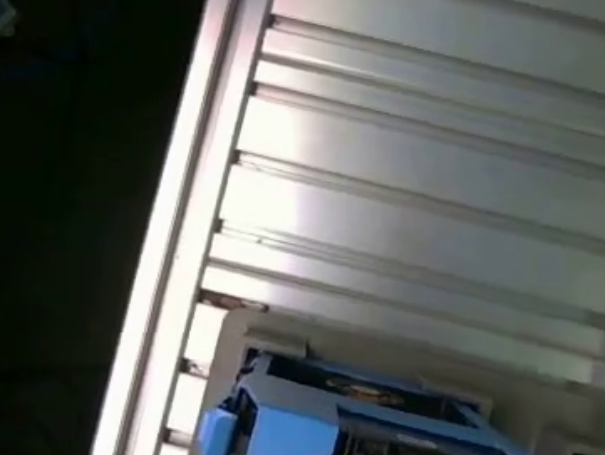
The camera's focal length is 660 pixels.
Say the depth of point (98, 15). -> 1232 mm.
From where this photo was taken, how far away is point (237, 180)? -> 371 mm.
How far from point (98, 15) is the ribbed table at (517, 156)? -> 1058 mm.
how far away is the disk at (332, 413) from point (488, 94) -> 224 mm.
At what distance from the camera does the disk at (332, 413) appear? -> 222 mm.
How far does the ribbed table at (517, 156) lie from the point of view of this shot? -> 370 mm.
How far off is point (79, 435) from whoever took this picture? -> 1191 mm.
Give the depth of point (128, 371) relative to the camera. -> 366 mm.
